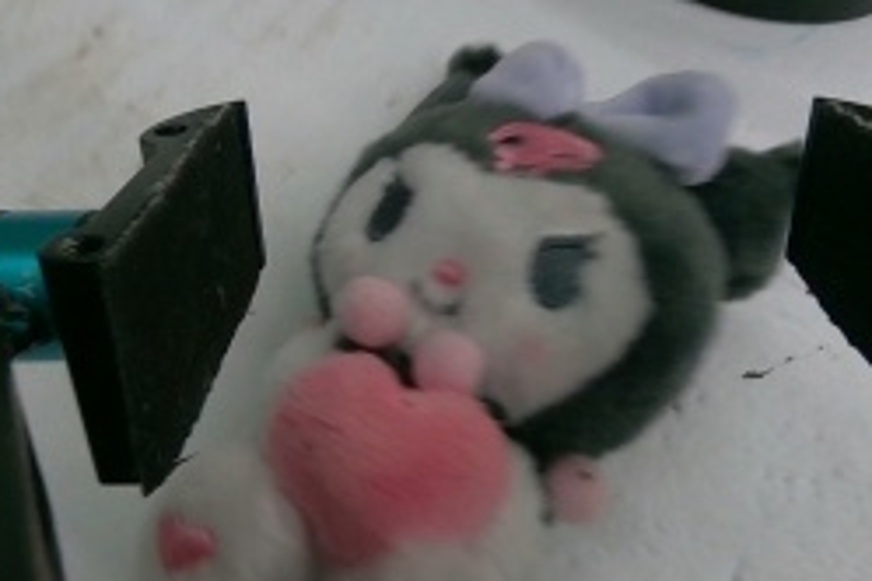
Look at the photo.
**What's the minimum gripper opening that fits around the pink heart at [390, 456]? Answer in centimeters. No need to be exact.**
Approx. 3 cm.

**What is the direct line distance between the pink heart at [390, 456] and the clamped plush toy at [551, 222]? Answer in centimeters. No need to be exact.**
Approx. 4 cm.

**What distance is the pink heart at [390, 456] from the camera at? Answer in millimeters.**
Approx. 91 mm.

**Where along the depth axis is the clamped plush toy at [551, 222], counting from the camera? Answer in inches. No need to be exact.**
Approx. 4 in.

